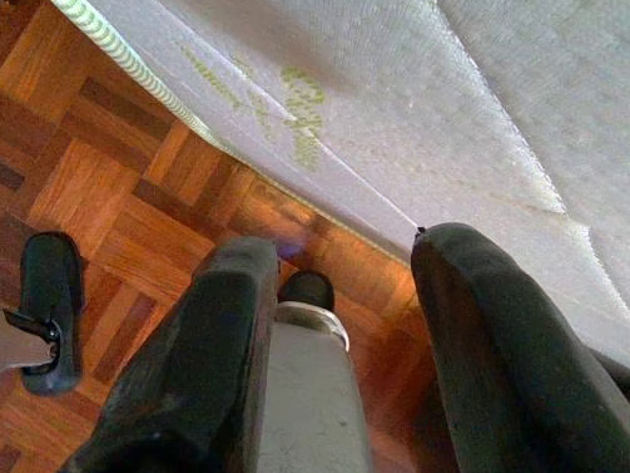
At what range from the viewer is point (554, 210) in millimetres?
146

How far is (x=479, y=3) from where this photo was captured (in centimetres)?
8.4

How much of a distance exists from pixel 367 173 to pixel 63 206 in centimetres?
56.5

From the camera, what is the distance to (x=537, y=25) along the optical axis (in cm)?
8.1

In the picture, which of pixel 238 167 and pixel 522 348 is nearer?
pixel 522 348

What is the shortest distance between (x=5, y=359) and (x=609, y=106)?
574 mm

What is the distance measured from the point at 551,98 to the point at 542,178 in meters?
0.04

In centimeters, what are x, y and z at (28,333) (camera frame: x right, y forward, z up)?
(-30.8, 54.9, -10.3)

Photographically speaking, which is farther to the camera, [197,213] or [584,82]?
[197,213]

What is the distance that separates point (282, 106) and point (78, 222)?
0.55 m

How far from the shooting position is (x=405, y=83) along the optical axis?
0.12 m

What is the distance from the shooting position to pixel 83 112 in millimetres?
653

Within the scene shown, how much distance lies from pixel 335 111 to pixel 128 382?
0.13m

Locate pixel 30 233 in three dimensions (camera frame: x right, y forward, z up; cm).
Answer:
(-37.9, 67.8, 0.3)

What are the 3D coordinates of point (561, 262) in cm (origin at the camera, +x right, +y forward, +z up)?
(9.5, 19.0, -1.0)

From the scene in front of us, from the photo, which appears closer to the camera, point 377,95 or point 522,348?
point 522,348

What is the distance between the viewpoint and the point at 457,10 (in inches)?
3.46

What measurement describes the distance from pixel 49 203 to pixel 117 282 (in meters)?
0.14

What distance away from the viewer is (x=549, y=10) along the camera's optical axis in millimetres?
77

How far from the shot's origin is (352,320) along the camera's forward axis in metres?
0.66

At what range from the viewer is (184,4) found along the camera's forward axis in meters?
0.16

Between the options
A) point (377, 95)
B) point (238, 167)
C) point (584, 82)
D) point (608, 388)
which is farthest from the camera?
point (238, 167)

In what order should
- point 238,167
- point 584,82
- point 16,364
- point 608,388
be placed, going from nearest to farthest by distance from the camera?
point 608,388 → point 584,82 → point 16,364 → point 238,167
